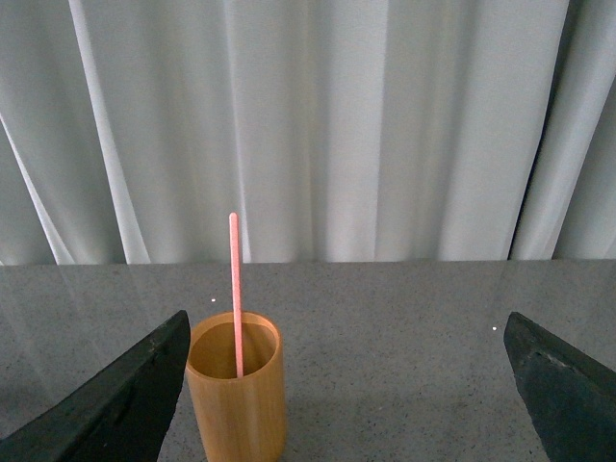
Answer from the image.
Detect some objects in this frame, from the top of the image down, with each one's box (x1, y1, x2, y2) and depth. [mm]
gray curtain: [0, 0, 616, 265]; 525 mm
pink stick: [229, 213, 244, 378]; 332 mm
orange cup: [186, 312, 287, 462]; 297 mm

